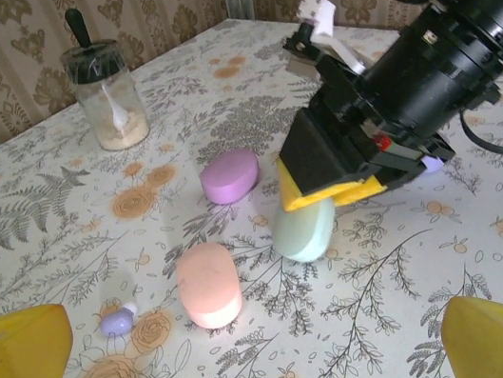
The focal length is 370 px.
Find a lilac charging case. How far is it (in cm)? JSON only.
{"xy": [231, 174], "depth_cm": 32.5}
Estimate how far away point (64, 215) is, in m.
0.359
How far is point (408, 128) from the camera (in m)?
0.207
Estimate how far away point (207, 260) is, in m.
0.255
